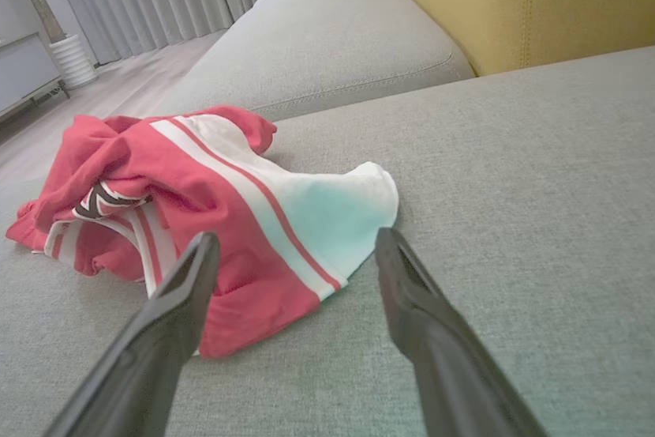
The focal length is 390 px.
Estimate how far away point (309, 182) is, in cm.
19.1
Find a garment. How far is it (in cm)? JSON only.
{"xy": [197, 203], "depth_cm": 17.4}
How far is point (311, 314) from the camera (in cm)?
18.6
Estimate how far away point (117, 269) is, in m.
0.224
